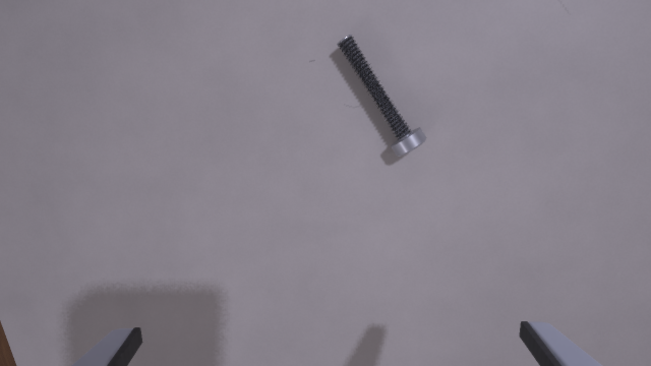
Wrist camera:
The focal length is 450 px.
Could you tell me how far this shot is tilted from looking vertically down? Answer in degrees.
13
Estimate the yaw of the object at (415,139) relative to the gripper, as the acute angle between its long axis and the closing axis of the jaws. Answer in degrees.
58
